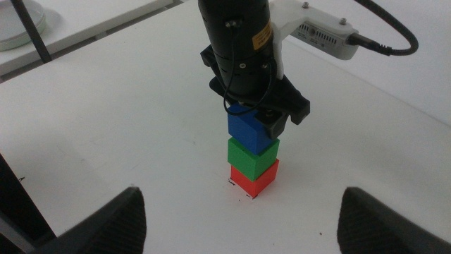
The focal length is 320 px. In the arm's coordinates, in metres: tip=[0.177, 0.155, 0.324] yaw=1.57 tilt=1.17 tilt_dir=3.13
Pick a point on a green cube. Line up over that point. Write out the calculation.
Green cube: pixel (251, 158)
Where the gripper would land: below the picture
Gap right in the picture ≈ 0.034 m
Gap up in the picture ≈ 0.206 m
Picture right, in the arm's axes = (cos(yaw), sin(yaw)) = (cos(1.57), sin(1.57)) = (0.001, 1.000)
Picture up, in the arm's axes = (-sin(yaw), cos(yaw)) = (-1.000, 0.001)
Move = gap right × picture right + gap up × picture up = 0.034 × (0.001, 1.000) + 0.206 × (-1.000, 0.001) = (-0.206, 0.034) m
New position = tip + move = (0.177, 0.155) + (-0.206, 0.034) = (-0.029, 0.189) m
Length of the move = √((-0.206)² + 0.034²) = 0.209 m
Lined up already (within 0.02 m)? 0.209 ≥ 0.02, so no
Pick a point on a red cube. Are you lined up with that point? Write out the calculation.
Red cube: pixel (264, 182)
Where the gripper would land: below the picture
Gap right in the picture ≈ 0.060 m
Gap up in the picture ≈ 0.224 m
Picture right, in the arm's axes = (cos(yaw), sin(yaw)) = (cos(1.57), sin(1.57)) = (0.001, 1.000)
Picture up, in the arm's axes = (-sin(yaw), cos(yaw)) = (-1.000, 0.001)
Move = gap right × picture right + gap up × picture up = 0.060 × (0.001, 1.000) + 0.224 × (-1.000, 0.001) = (-0.224, 0.060) m
New position = tip + move = (0.177, 0.155) + (-0.224, 0.060) = (-0.047, 0.215) m
Length of the move = √((-0.224)² + 0.060²) = 0.232 m
Lined up (within 0.02 m)? 0.232 ≥ 0.02, so no
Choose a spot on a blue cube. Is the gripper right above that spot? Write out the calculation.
Blue cube: pixel (251, 132)
Where the gripper would land: below the picture
Gap right in the picture ≈ 0.029 m
Gap up in the picture ≈ 0.199 m
Picture right, in the arm's axes = (cos(yaw), sin(yaw)) = (cos(1.57), sin(1.57)) = (0.001, 1.000)
Picture up, in the arm's axes = (-sin(yaw), cos(yaw)) = (-1.000, 0.001)
Move = gap right × picture right + gap up × picture up = 0.029 × (0.001, 1.000) + 0.199 × (-1.000, 0.001) = (-0.199, 0.029) m
New position = tip + move = (0.177, 0.155) + (-0.199, 0.029) = (-0.022, 0.184) m
Length of the move = √((-0.199)² + 0.029²) = 0.201 m
Lined up (within 0.02 m)? 0.201 ≥ 0.02, so no
